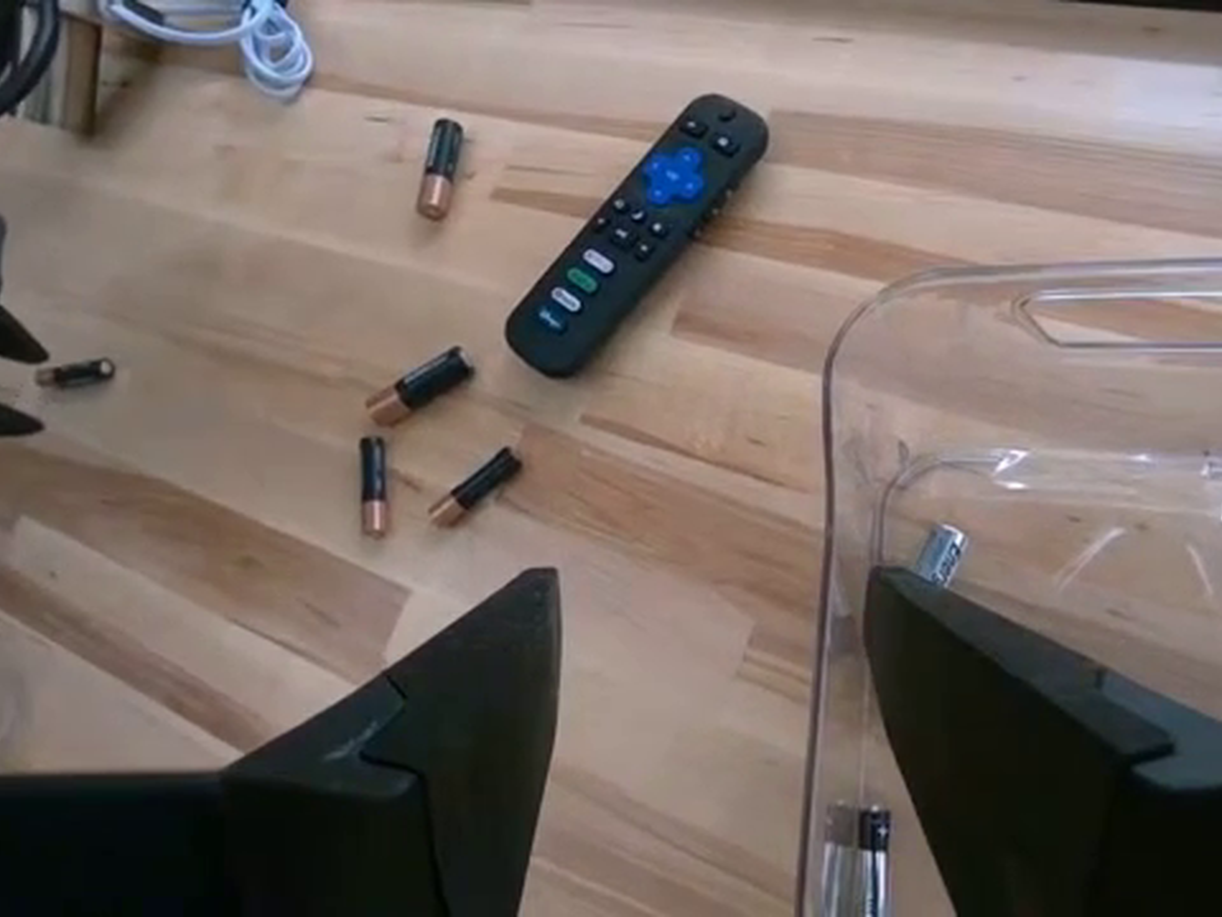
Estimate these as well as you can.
Roughly how long would you say the black remote is?
14.1 cm.

The silver battery at [945, 543] is how far from the black remote at [673, 192]?
17.6 cm.

Could you estimate how far the black remote is from the camera?
34.1 cm.

Tell me how far into the scene the silver battery at [945, 543] sits, measured from the camera.
28.6 cm.

